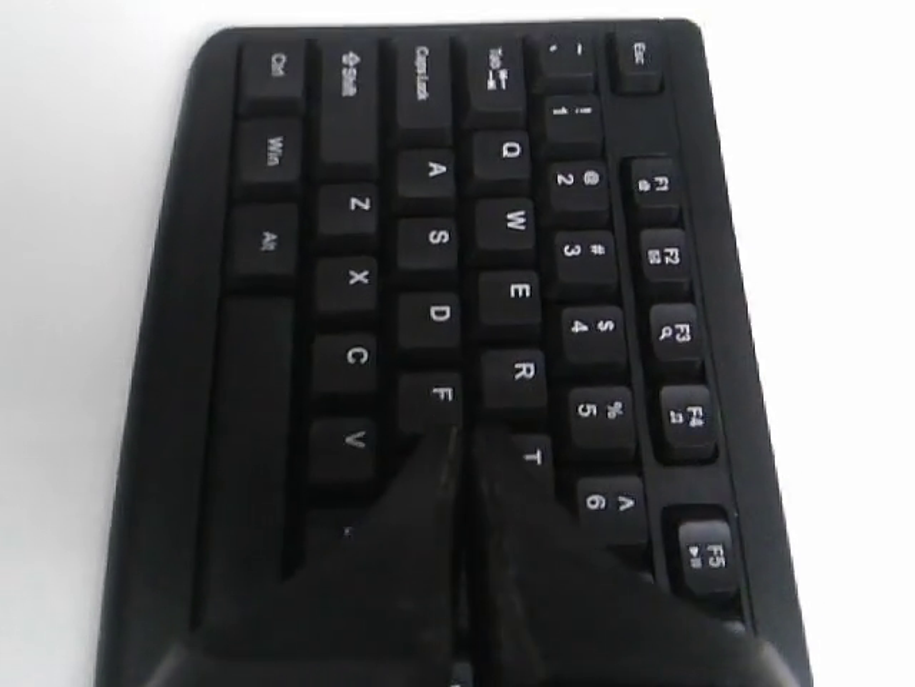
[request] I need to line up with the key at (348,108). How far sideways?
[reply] 2.8 cm left
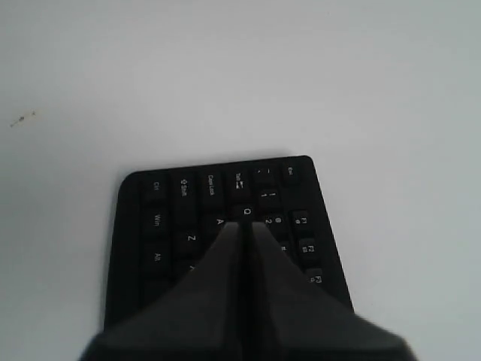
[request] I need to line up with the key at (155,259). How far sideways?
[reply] 5.2 cm left
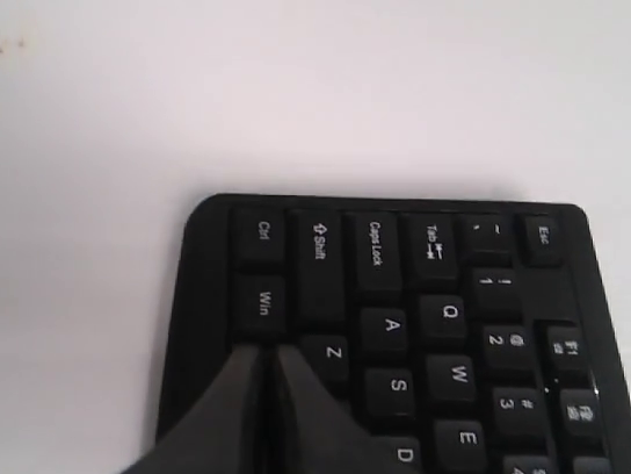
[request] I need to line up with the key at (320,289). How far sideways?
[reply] 1.9 cm right
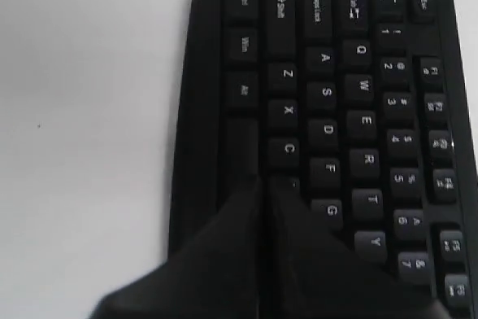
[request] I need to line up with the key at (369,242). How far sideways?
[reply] 4.8 cm right
